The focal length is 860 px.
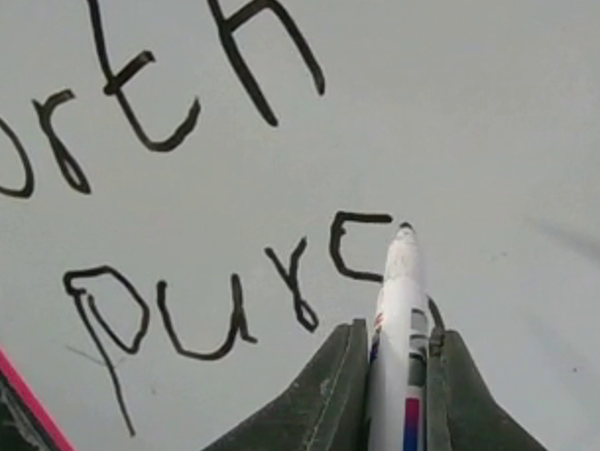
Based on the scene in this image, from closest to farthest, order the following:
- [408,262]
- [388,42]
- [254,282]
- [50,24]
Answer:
[408,262] < [388,42] < [50,24] < [254,282]

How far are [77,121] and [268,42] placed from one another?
0.074 m

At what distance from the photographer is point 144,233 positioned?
0.291 metres

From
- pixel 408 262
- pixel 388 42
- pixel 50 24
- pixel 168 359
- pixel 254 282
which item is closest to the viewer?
pixel 408 262

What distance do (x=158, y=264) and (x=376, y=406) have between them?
0.608 ft

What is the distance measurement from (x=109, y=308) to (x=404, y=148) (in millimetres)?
135

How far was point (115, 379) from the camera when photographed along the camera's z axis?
1.108ft

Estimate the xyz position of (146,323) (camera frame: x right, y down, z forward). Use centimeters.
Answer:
(-5.3, 3.5, 31.4)

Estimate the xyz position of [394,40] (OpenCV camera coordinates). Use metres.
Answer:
(0.025, -0.048, 0.221)

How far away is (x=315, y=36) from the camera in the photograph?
0.229m

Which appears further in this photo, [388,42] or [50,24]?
[50,24]

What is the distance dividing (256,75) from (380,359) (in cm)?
12.8

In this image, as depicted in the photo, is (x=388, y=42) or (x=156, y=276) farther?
(x=156, y=276)

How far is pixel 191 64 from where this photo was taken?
0.248 metres

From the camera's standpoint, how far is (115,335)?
1.064 ft

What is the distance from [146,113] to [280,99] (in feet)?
0.146

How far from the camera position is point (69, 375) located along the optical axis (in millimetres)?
346

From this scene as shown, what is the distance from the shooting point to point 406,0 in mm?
214

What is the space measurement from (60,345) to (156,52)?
13.8 centimetres

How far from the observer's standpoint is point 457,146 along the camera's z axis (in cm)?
22.9

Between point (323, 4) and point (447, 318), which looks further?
point (447, 318)

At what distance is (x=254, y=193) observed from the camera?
0.870 ft

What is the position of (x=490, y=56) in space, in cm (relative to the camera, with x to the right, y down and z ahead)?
(4.9, -4.3, 21.3)
